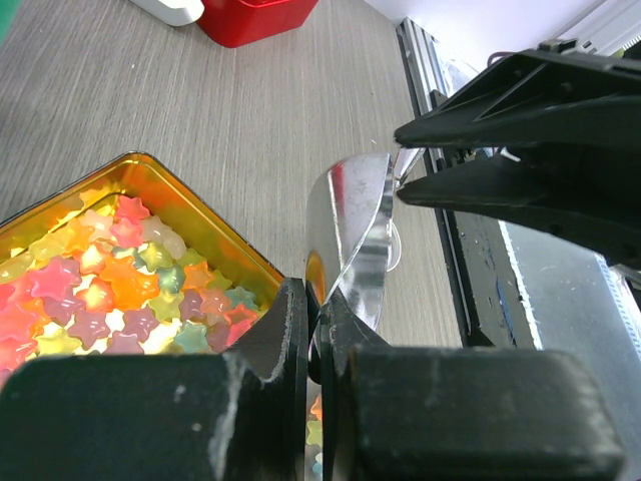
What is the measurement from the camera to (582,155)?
177 mm

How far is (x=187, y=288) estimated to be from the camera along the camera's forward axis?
0.26 meters

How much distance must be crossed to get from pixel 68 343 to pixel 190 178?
0.491 ft

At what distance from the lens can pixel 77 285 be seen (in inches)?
8.69

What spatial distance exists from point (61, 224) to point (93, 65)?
0.15 m

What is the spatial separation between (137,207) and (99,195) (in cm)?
2.4

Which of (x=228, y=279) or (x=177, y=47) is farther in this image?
(x=177, y=47)

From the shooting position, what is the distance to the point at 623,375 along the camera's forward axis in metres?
0.63

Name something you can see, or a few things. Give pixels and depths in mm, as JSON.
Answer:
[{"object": "candies", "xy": [99, 291], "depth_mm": 227}]

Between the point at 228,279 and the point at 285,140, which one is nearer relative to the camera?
the point at 228,279

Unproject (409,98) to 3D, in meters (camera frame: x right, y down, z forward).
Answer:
(0.137, -0.225, 0.612)

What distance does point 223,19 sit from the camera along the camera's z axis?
1.255 ft

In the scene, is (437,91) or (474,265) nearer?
(474,265)

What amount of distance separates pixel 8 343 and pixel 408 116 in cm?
53.6

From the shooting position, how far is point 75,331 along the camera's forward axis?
0.696 ft

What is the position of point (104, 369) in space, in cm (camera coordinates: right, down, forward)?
(-1.9, 1.1, 3.3)

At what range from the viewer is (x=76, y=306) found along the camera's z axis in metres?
0.22

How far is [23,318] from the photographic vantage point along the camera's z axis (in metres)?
0.20
